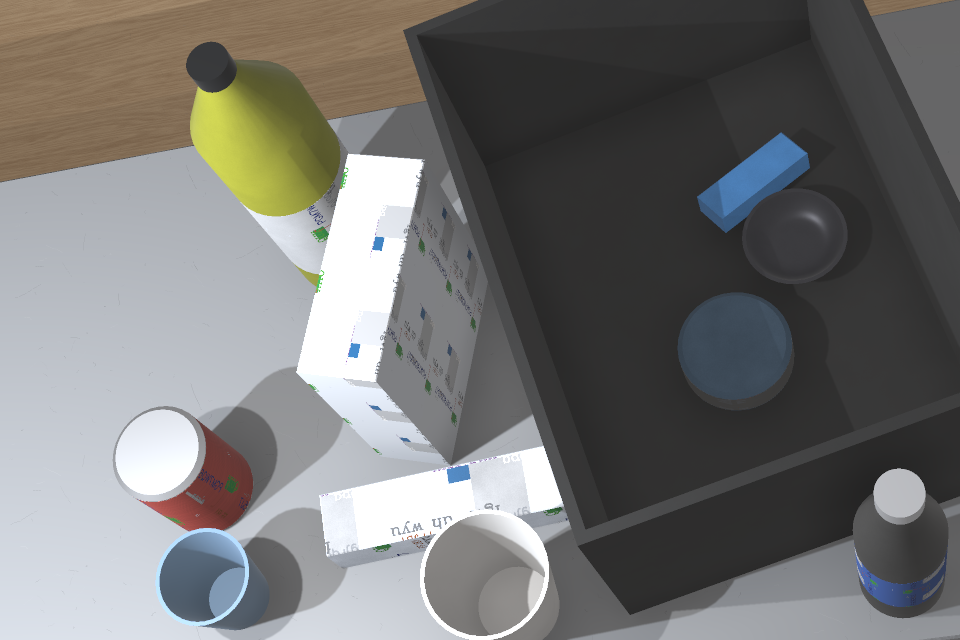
Q: How distant is the can near (736, 351) from the cup near (489, 579) in cm? Tell me briefly.
A: About 25 cm, straight-line.
Q: I need the width of the can near (736, 351). In cm, please. Tell me briefly.
A: Something like 8 cm.
Q: Camera distance of the cup near (489, 579) in cm? Tell me briefly.
A: Somewhere near 130 cm.
Q: Give me the range from the camera to the can near (736, 351). In cm, please. Tell me briefly.
A: It's about 128 cm away.
